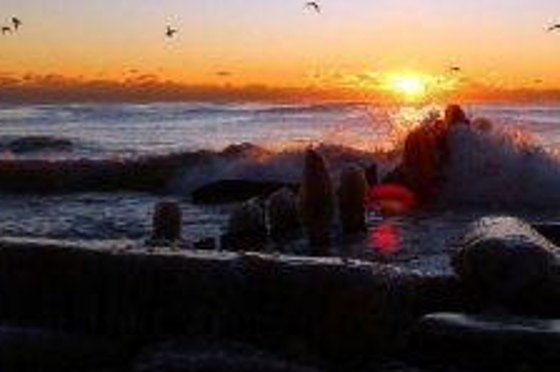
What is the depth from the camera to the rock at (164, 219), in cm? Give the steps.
Edge pixels: (166, 199), (166, 244)
Actual size across the line of sight ≈ 39.4 cm
Size in pixels = 244 − 199 = 45 px
Focal length ≈ 920 px
Depth = focal length × actual size / size in pixels = 920 × 39.4 / 45 = 805.5 cm
